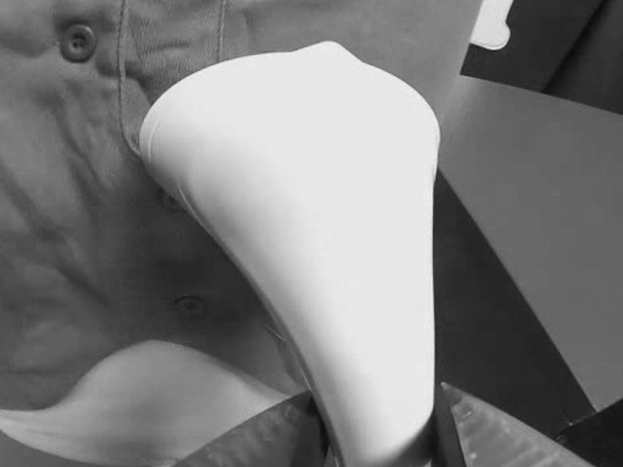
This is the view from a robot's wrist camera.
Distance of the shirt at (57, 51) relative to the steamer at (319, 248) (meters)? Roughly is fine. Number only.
0.13
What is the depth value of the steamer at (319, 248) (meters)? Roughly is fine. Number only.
0.12
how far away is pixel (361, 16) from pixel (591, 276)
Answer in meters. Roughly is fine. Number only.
0.18
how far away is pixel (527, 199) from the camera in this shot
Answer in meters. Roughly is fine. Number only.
0.23
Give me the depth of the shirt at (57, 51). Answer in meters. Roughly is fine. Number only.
0.12
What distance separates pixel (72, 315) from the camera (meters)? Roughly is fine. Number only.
0.19
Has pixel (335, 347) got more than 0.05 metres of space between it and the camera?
Yes
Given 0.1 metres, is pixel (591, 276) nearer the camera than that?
No
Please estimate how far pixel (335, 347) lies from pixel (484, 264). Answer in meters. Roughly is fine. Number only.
0.12
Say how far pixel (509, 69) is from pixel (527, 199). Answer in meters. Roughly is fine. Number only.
0.76
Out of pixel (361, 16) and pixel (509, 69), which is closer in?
pixel (361, 16)
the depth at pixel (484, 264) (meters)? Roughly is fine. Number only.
0.20
